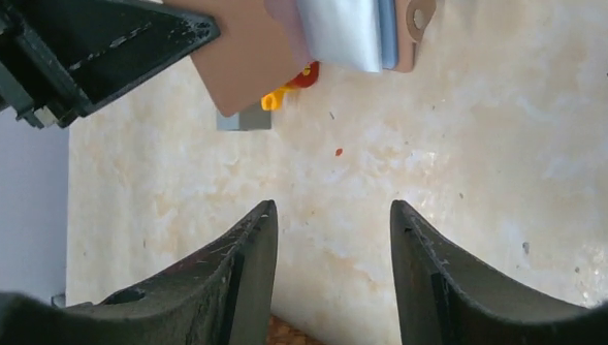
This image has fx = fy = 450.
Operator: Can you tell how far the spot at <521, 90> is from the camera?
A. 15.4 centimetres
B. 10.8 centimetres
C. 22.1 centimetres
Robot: C. 22.1 centimetres
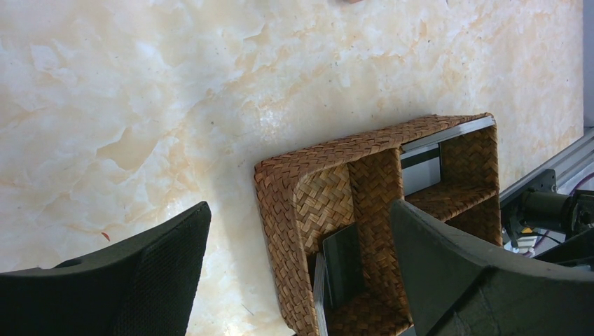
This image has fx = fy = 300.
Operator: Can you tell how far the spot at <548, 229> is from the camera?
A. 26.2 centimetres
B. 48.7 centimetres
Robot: B. 48.7 centimetres
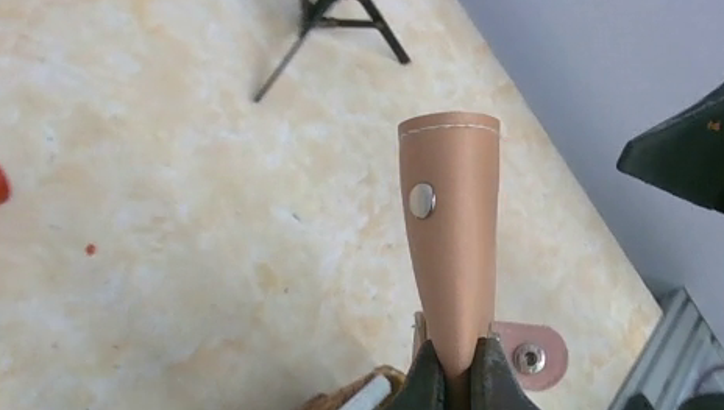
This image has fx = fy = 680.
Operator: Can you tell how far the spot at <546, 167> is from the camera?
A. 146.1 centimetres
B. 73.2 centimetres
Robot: B. 73.2 centimetres
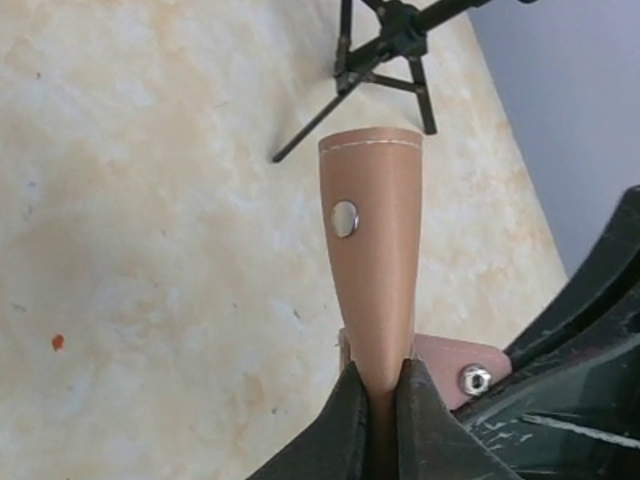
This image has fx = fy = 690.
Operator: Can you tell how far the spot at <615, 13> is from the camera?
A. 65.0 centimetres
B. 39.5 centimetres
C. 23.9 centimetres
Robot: A. 65.0 centimetres
